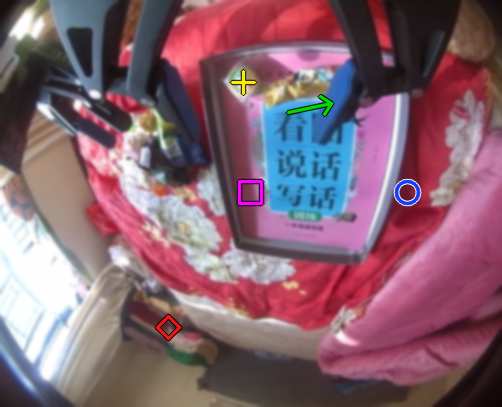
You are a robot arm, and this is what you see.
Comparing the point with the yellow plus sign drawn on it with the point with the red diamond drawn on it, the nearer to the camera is the point with the yellow plus sign drawn on it.
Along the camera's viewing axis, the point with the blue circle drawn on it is 22 centimetres out.
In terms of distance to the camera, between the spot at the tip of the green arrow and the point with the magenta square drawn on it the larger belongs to the point with the magenta square drawn on it.
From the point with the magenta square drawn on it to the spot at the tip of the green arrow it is 22 centimetres.
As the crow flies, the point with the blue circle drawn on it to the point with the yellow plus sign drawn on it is 26 centimetres.
